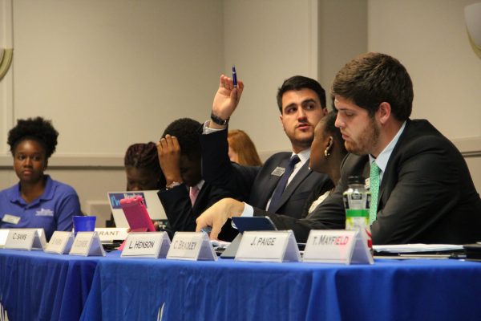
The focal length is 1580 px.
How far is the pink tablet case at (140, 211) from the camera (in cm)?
486.1
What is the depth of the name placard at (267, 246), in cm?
298.3
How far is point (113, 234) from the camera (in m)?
5.706
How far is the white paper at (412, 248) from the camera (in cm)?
338.2
